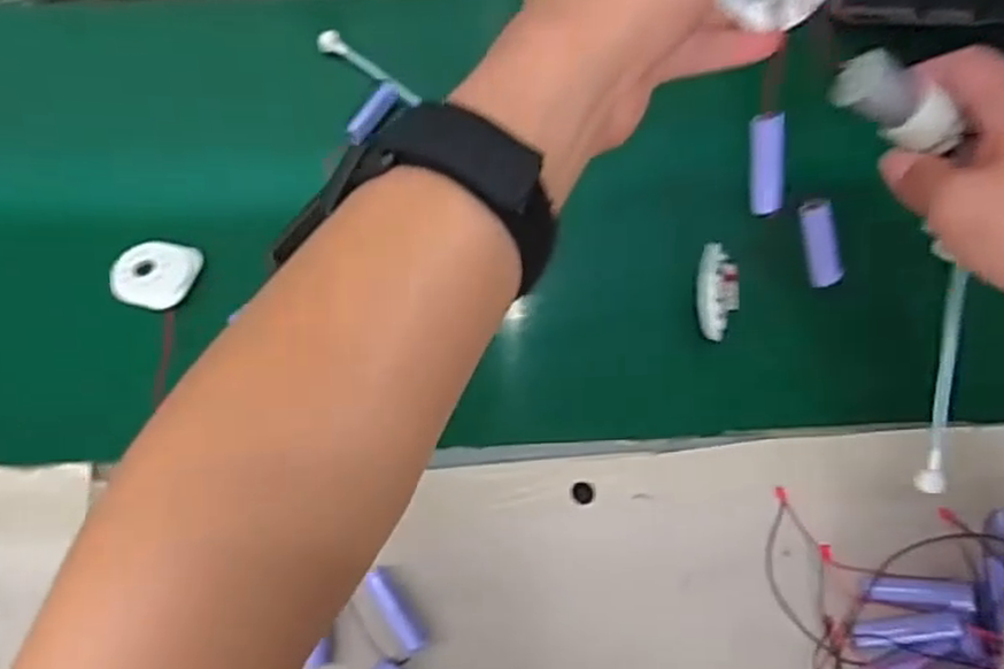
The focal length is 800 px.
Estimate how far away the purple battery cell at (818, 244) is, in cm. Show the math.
Edge pixels: (812, 199), (828, 288)
True size ≈ 5.2 cm
Apparent size = √((828 − 812)² + (288 − 199)²) = 90 px
Distance from the camera = focal length × true size ÷ apparent size = 800 × 5.2 ÷ 90 = 46.2 cm
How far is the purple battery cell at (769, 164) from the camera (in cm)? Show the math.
Edge pixels: (767, 112), (767, 216)
True size ≈ 5.3 cm
Apparent size = 216 − 112 = 104 px
Distance from the camera = focal length × true size ÷ apparent size = 800 × 5.3 ÷ 104 = 40.8 cm
